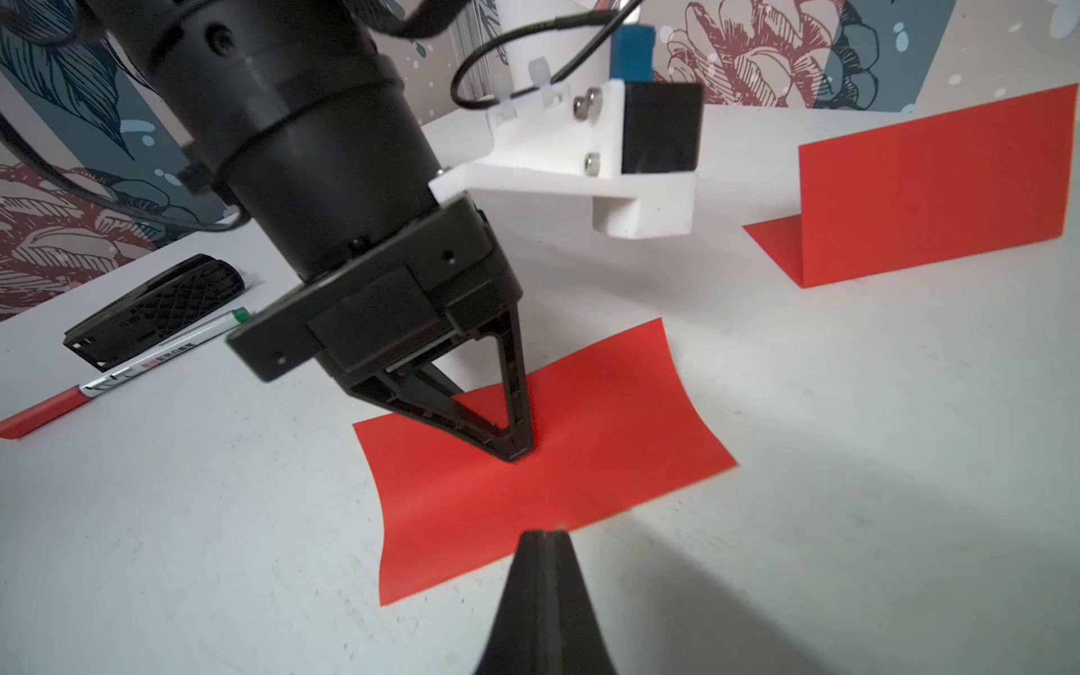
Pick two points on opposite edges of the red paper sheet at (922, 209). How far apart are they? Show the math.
True size ≈ 7.5 cm
Opposite edges: (903, 123), (934, 261)
Apparent size = √((934 − 903)² + (261 − 123)²) = 141 px
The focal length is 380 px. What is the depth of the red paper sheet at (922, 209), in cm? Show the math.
Depth = focal length × true size ÷ apparent size = 380 × 7.5 ÷ 141 = 20.2 cm
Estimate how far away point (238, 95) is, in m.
0.084
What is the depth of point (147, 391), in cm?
25.1
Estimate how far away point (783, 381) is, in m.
0.181
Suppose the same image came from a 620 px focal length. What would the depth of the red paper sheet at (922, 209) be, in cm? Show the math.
Depth = focal length × true size ÷ apparent size = 620 × 7.5 ÷ 141 = 33.0 cm
